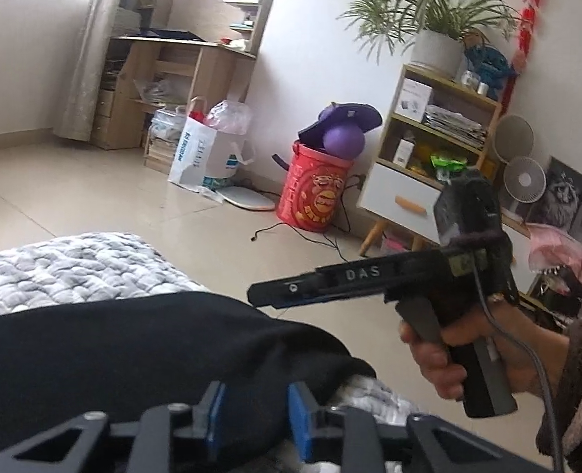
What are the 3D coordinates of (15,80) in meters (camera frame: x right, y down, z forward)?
(-1.437, -0.930, 1.562)

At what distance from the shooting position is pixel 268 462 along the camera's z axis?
14.0 centimetres

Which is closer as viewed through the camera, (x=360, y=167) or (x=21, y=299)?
(x=21, y=299)

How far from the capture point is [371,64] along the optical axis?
1516mm

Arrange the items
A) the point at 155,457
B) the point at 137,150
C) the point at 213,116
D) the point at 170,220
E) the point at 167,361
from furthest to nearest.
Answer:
1. the point at 137,150
2. the point at 213,116
3. the point at 170,220
4. the point at 167,361
5. the point at 155,457

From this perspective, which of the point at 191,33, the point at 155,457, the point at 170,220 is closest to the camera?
the point at 155,457

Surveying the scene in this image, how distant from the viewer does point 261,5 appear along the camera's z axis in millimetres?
1699

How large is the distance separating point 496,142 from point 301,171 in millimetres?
829

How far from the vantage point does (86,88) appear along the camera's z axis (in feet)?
5.900

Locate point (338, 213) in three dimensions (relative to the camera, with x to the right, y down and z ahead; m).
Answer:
(0.214, -0.104, 1.715)

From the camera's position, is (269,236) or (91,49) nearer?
(269,236)

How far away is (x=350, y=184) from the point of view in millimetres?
1630

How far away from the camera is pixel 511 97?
1376mm

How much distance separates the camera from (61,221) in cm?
110.3

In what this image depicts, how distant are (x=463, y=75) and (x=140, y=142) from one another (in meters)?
1.773

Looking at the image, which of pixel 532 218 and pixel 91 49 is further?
pixel 91 49

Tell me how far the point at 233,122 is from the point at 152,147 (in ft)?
1.604

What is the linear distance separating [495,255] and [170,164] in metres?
1.766

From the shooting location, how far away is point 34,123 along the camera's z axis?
69.97 inches

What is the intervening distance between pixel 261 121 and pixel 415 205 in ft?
2.940

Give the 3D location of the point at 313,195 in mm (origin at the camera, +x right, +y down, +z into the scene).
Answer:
(92, -171, 1582)

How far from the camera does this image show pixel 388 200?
4.626 ft

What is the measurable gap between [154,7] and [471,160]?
2011mm
